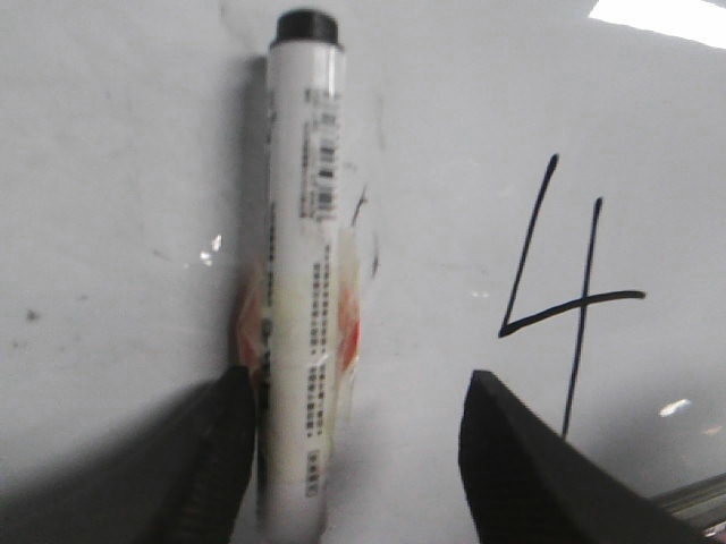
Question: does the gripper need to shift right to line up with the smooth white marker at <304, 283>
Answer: no

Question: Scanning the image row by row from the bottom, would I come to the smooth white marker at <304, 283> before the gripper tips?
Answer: no

